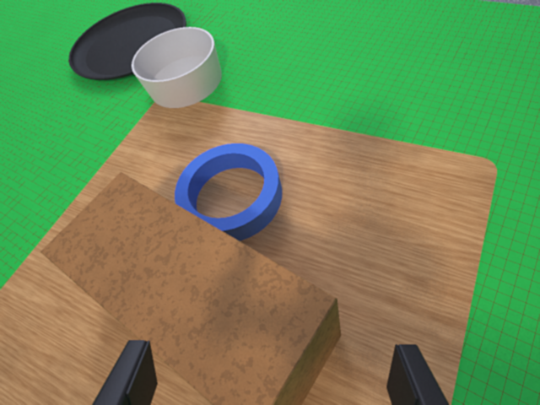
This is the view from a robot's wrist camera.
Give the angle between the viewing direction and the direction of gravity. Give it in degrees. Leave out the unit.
35
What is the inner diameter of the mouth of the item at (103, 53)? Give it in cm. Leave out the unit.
18.3
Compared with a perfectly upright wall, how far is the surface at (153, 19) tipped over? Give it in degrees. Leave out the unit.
89
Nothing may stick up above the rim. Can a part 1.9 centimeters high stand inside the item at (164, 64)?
yep
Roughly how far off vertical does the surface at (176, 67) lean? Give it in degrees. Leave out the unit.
90
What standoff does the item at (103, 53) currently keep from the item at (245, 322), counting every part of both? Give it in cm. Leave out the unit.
26.2
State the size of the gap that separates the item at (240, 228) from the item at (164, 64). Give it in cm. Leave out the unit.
10.8
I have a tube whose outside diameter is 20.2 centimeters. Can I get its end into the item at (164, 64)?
nope
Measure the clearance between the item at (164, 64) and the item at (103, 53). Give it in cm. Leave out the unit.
1.0
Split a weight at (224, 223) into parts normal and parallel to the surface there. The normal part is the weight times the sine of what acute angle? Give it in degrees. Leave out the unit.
90
